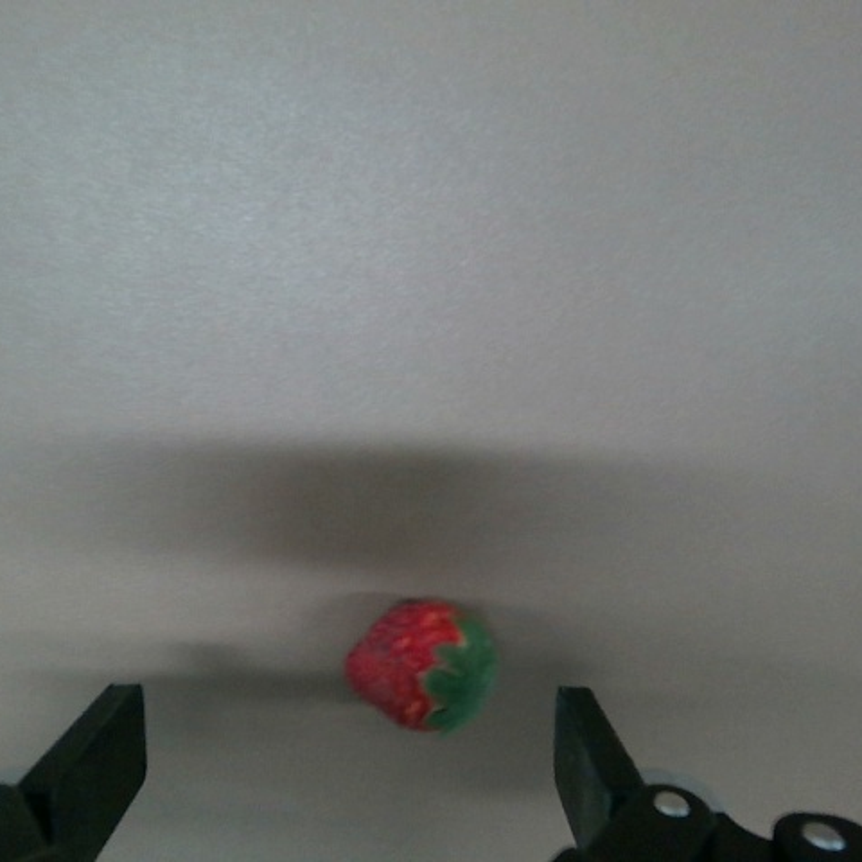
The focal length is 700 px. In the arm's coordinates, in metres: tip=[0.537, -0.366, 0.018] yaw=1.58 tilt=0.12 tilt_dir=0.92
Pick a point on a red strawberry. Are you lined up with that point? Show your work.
Red strawberry: at (422, 663)
Going straight down, the gripper lands at: (349, 665)
Gap right in the image ≈ 0.018 m
Gap up in the image ≈ 0.004 m
Image right, in the arm's axes = (cos(yaw), sin(yaw)) = (cos(1.58), sin(1.58)) = (-0.009, 1.000)
Image up, in the arm's axes = (-sin(yaw), cos(yaw)) = (-1.000, -0.009)
Move = gap right × image right + gap up × image up = 0.018 × (-0.009, 1.000) + 0.004 × (-1.000, -0.009) = (-0.004, 0.018) m
Target = tip + move = (0.537, -0.366) + (-0.004, 0.018) = (0.533, -0.348) m
Length of the move = √((-0.004)² + 0.018²) = 0.018 m
Lined up (within 0.02 m)? 0.018 < 0.02, so yes
